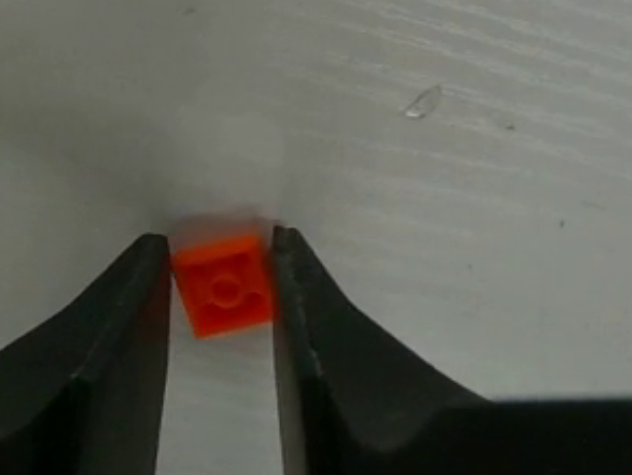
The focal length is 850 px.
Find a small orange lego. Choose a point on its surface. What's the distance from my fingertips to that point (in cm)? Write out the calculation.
Where the fingertips would meet: pixel (219, 249), depth ≈ 14.9 cm
Small orange lego: pixel (224, 274), depth ≈ 14.9 cm
Ahead = object depth - fingertip depth = 14.9 - 14.9 = 0.0 cm
Right of the fingertips ≈ 0.1 cm
Down from the fingertips ≈ 0.4 cm
Straight-line distance = √(ahead² + right² + down²) = √(0.0² + 0.1² + 0.4²) = 0.4 cm
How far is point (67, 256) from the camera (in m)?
0.15
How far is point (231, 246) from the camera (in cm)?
14.9
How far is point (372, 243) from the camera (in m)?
0.15
